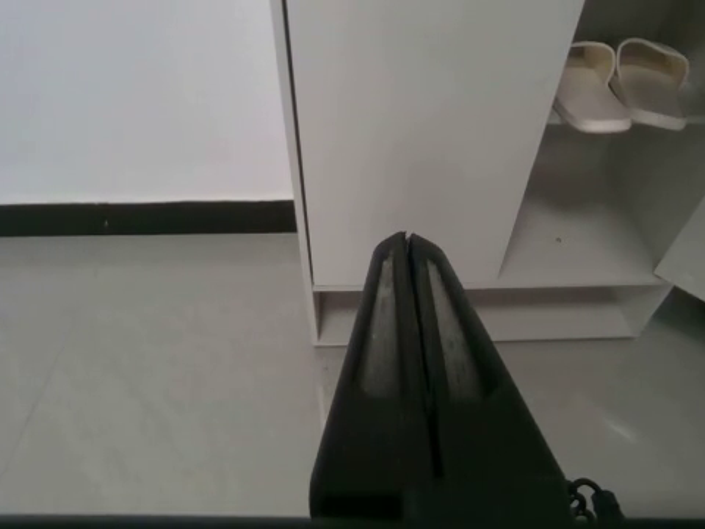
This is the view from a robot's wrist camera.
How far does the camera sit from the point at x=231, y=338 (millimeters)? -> 735 millimeters
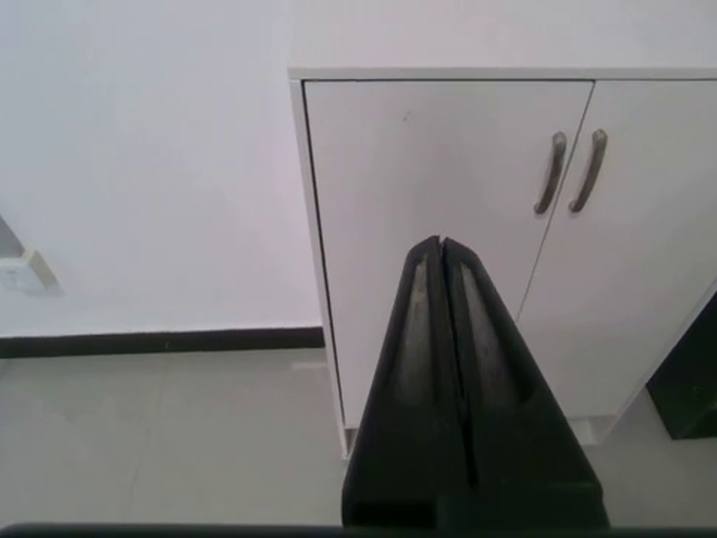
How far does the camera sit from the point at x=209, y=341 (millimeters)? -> 1067 millimeters
